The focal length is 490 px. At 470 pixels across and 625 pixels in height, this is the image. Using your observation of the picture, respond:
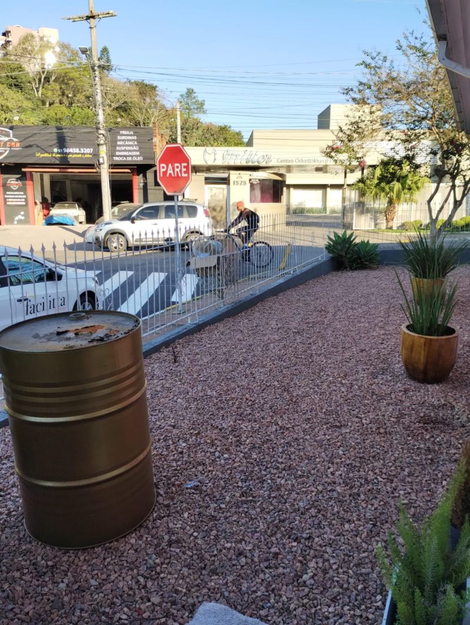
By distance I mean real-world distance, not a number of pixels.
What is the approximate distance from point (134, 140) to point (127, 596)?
88.4ft

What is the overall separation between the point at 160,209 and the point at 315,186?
19946mm

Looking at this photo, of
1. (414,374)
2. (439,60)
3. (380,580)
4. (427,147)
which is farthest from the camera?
(427,147)

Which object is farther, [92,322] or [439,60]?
[439,60]

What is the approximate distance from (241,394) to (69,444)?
7.24 ft

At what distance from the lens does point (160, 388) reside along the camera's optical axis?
457 cm

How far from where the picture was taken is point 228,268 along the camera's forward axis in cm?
749

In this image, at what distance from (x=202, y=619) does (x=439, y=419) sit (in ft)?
7.97

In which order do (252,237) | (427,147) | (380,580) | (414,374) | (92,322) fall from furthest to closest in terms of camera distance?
(427,147), (252,237), (414,374), (92,322), (380,580)

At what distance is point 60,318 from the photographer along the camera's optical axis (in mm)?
2732

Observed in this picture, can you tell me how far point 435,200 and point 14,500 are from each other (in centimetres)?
1965

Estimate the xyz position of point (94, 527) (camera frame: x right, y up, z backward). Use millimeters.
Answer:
(-700, -1070, -2434)

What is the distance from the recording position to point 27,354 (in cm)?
219

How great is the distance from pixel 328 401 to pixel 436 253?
9.69 feet

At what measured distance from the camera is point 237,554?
95.6 inches

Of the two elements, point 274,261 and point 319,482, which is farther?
point 274,261

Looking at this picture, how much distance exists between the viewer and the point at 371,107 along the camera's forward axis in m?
11.2

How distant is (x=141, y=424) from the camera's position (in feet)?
8.43

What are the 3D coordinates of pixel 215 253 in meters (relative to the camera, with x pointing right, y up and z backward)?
(-0.29, 0.88, -7.34)

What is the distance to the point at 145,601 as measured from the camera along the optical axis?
7.09 feet

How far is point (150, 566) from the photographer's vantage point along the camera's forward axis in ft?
7.73

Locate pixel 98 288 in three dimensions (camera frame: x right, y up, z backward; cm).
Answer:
(-173, 30, -621)

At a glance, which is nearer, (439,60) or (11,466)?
(11,466)
